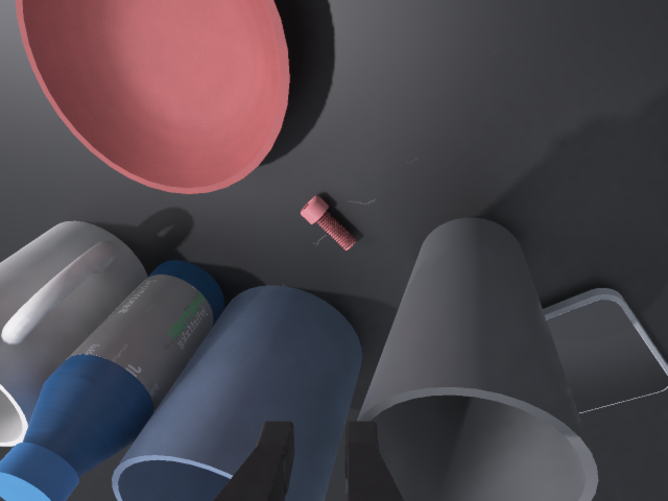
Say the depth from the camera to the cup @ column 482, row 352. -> 0.133 m
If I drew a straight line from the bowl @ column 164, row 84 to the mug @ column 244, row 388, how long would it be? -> 0.143 m
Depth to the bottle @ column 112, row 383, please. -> 0.207 m
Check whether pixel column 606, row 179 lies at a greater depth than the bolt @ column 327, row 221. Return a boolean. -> False
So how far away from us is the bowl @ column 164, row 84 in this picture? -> 0.215 m
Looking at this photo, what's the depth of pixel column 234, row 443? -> 0.186 m
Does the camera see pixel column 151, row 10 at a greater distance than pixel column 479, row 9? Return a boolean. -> True
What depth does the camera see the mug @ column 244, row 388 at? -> 0.207 m
